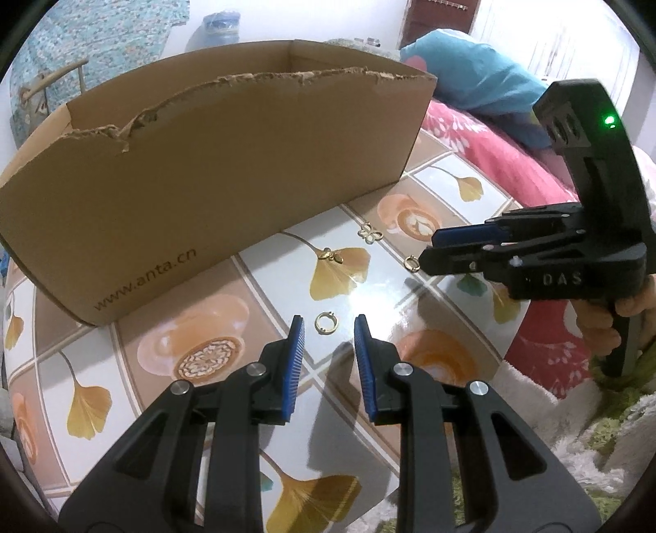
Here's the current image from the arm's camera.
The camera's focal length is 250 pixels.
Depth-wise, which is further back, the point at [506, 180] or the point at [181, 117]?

the point at [506, 180]

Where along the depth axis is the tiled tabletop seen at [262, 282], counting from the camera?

approx. 0.146 meters

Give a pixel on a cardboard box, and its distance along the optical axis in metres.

[212, 171], 0.100 meters

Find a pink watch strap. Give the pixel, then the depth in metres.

not in this picture

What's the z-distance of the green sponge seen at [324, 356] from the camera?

can't see any green sponge

